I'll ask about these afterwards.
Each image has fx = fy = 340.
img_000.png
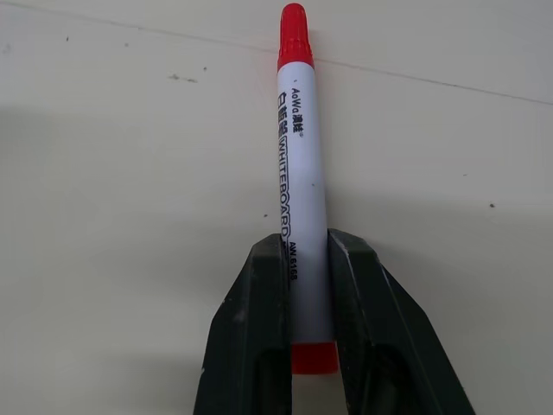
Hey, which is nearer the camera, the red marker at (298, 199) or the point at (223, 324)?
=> the point at (223, 324)
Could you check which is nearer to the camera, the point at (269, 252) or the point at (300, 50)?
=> the point at (269, 252)
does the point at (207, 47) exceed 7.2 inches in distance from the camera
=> nope
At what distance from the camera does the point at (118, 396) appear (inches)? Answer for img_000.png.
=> approximately 3.6 inches
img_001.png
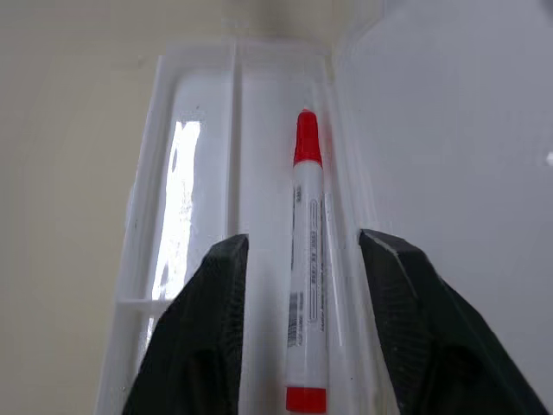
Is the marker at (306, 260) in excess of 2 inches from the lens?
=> yep
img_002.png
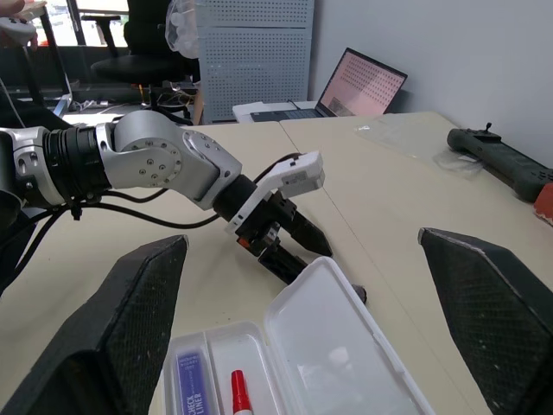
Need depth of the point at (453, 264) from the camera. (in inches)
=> approximately 3.4 inches
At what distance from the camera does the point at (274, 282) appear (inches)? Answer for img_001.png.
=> approximately 5.4 inches
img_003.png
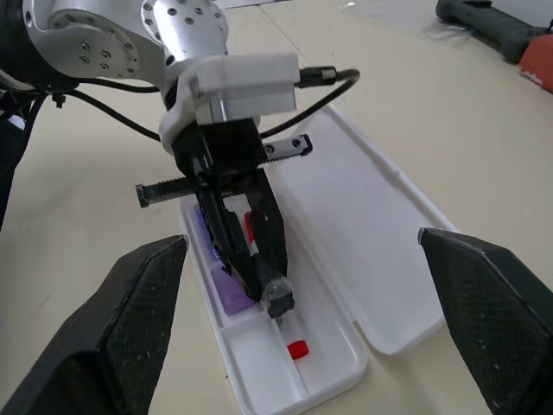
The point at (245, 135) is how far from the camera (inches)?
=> approximately 7.8 inches
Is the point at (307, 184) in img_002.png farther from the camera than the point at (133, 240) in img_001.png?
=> yep
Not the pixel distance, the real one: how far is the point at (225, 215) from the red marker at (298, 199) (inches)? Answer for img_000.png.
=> approximately 1.1 inches
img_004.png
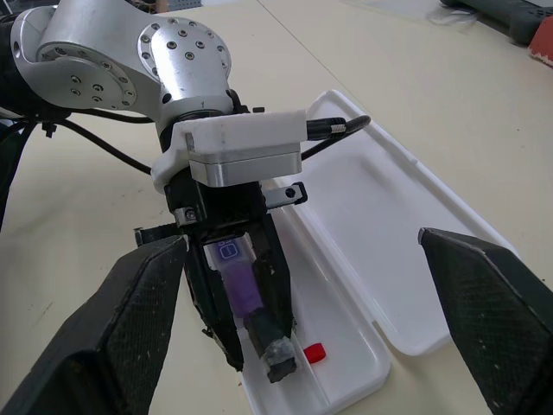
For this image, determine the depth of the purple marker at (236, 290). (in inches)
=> approximately 9.2 inches
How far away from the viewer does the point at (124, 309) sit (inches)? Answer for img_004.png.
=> approximately 2.5 inches
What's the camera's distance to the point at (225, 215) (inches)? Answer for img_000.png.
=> approximately 4.4 inches
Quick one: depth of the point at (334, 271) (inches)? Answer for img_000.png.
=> approximately 3.4 inches
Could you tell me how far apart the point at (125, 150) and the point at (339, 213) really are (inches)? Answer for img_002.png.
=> approximately 11.9 inches
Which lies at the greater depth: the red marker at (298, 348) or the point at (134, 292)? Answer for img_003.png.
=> the red marker at (298, 348)
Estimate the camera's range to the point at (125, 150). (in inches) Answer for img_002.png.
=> approximately 10.7 inches
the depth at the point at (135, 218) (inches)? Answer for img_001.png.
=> approximately 5.5 inches
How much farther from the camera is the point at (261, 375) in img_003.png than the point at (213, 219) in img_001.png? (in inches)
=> 3.0 inches
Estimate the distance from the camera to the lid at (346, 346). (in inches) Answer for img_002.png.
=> approximately 9.5 inches
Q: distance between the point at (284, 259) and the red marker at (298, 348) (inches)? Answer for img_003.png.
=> approximately 2.7 inches
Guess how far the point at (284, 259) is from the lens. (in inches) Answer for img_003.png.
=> approximately 7.8 inches
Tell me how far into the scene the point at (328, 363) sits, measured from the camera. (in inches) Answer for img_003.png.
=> approximately 9.0 inches
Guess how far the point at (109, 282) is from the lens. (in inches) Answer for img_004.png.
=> approximately 2.8 inches
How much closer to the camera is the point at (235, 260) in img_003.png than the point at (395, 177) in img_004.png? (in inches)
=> 1.7 inches
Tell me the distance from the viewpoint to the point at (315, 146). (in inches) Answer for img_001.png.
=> approximately 6.0 inches
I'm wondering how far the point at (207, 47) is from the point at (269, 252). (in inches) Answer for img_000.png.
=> approximately 3.9 inches
